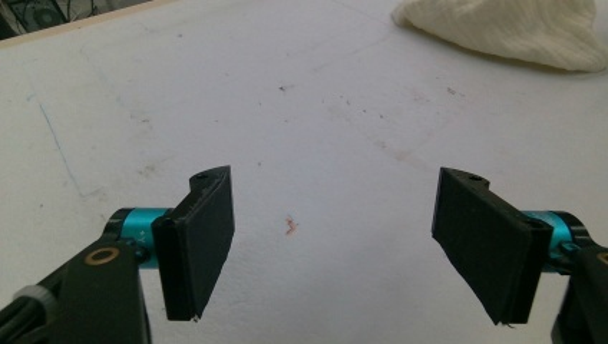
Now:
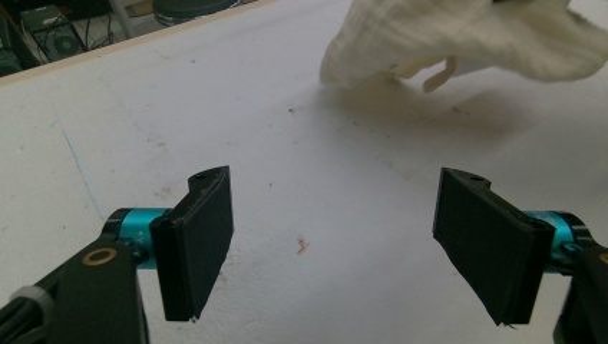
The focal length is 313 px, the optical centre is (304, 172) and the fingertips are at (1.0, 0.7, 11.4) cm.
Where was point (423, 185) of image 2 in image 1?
[416, 167]
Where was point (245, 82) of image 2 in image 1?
[235, 58]
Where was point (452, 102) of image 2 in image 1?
[446, 83]
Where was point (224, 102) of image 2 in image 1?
[212, 78]
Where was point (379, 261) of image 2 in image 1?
[370, 243]
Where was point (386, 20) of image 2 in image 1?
out of view
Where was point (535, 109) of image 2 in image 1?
[530, 92]
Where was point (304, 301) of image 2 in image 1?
[292, 282]
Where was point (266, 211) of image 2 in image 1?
[254, 191]
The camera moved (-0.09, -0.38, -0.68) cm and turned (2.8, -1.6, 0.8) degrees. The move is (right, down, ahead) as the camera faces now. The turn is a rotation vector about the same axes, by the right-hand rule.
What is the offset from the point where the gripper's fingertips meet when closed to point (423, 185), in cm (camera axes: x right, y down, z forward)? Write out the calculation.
Match in image 1: (416, 167)
Lens distortion: small
With the camera's turn undone = (416, 167) rotated by (-2.8, 1.6, -0.8) degrees = (426, 181)
Parallax in y = 181 - 185 = -4 px, too small to triangulate
Depth ≈ 21.8 cm
Right of the camera = (x - centre x) * depth / focal length = (423 - 304) * 21.8 / 313 = 8.3 cm
Down from the camera = (y - centre y) * depth / focal length = (185 - 172) * 21.8 / 313 = 0.9 cm
Offset = (right, down, depth) - fingertips = (8.3, 0.9, 21.8) - (1.0, 0.7, 11.4) = (7.3, 0.2, 10.4) cm
Would closing now pinch that exact spot? no
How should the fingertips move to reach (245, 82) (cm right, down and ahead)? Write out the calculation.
Match in image 1: (235, 58)
Lens distortion: small
With the camera's turn undone = (235, 58) rotated by (-2.8, 1.6, -0.8) degrees = (244, 77)
Parallax in y = 77 - 82 = -5 px, too small to triangulate
Depth ≈ 32.1 cm
Right of the camera = (x - centre x) * depth / focal length = (245 - 304) * 32.1 / 313 = -6.1 cm
Down from the camera = (y - centre y) * depth / focal length = (82 - 172) * 32.1 / 313 = -9.2 cm
Offset = (right, down, depth) - fingertips = (-6.1, -9.2, 32.1) - (1.0, 0.7, 11.4) = (-7.1, -9.9, 20.7) cm
Would closing now pinch that exact spot? no
